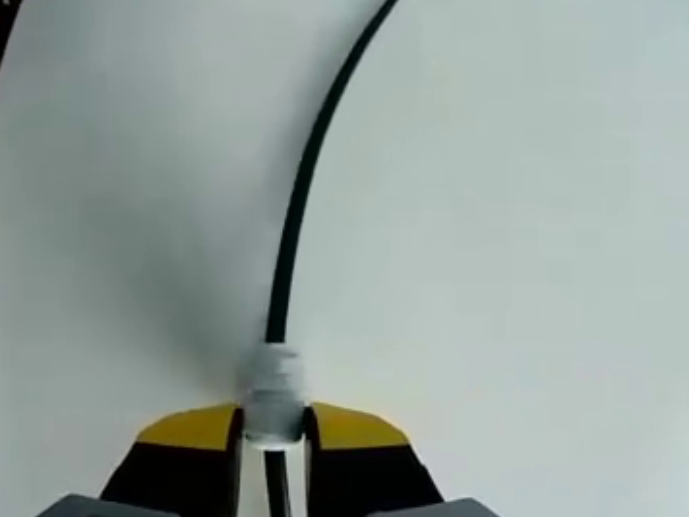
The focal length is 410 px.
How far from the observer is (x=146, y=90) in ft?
0.57

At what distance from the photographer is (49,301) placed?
133 millimetres

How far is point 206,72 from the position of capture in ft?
0.59

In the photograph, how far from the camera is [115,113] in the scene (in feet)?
0.55

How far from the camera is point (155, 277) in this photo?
0.466 feet

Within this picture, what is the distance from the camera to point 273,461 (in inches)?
4.61

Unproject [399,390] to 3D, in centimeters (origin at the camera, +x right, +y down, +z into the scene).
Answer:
(2.0, 4.5, 13.6)

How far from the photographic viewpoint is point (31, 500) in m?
0.10

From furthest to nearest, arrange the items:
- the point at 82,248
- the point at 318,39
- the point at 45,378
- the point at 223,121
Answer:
1. the point at 318,39
2. the point at 223,121
3. the point at 82,248
4. the point at 45,378

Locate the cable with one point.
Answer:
(312,155)

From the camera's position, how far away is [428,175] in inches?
6.62

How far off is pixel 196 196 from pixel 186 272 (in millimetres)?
32

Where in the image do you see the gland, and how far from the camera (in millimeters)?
(273, 388), 111 millimeters

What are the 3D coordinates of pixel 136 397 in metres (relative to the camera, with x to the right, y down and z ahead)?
(-0.070, 0.052, 0.125)

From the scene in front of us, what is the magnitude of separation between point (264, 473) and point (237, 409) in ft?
0.12

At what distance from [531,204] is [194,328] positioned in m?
0.15

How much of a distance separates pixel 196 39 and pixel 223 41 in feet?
0.05

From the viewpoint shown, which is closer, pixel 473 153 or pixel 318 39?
pixel 473 153

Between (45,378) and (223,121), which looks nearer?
(45,378)
